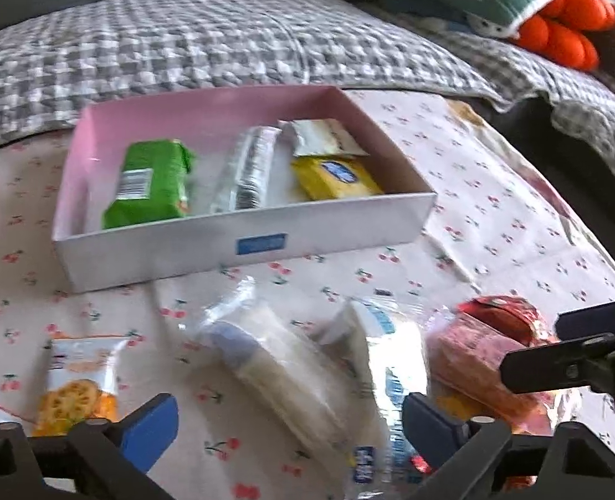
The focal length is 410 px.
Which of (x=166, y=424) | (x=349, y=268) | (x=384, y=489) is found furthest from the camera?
(x=349, y=268)

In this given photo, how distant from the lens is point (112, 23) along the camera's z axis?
1.575ft

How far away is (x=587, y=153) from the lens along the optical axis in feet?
1.843

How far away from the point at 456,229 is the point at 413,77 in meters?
0.276

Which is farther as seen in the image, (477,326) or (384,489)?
(477,326)

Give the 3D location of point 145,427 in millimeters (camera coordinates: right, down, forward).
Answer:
(-46, 50, 103)

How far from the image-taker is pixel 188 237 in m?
0.232

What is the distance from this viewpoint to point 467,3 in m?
0.652

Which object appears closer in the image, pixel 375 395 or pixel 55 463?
pixel 55 463

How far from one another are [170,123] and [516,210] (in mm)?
341

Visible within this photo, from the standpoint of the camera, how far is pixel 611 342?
110mm

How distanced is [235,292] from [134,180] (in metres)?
0.100

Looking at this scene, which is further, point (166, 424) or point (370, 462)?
point (370, 462)

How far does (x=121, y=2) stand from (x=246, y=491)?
80.7 centimetres

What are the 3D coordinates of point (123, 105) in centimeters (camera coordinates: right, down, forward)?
(-16.7, -13.9, 34.0)

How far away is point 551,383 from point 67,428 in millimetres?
215

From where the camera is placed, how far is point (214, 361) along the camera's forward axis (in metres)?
0.214

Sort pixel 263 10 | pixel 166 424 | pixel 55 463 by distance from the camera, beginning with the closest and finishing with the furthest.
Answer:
pixel 55 463 → pixel 166 424 → pixel 263 10

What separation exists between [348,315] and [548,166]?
2.112 feet

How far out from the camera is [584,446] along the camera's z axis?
0.236 ft

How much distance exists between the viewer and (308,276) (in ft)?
0.870

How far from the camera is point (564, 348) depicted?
0.428 feet

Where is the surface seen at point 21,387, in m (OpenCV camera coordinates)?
(-0.163, 0.073, 0.184)
